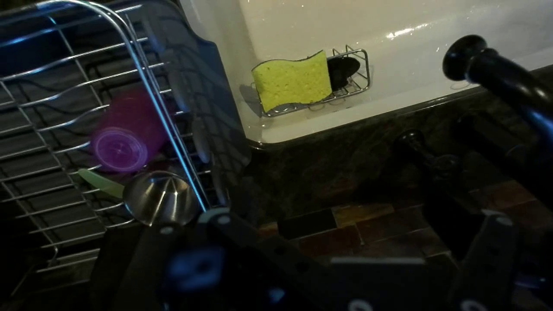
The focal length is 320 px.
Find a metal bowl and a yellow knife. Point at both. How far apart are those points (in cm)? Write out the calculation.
Metal bowl: at (160, 199), depth ≈ 41.6 cm
Yellow knife: at (101, 183), depth ≈ 39.1 cm
Gap in the image plane ≈ 6.6 cm
Depth gap = 41.6 - 39.1 = 2.5 cm
Total distance = √(gap in the image plane² + depth gap²) = √(6.6² + 2.5²) = 7.1 cm
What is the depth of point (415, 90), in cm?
51.9
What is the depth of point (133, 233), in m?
0.43
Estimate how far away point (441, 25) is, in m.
0.64
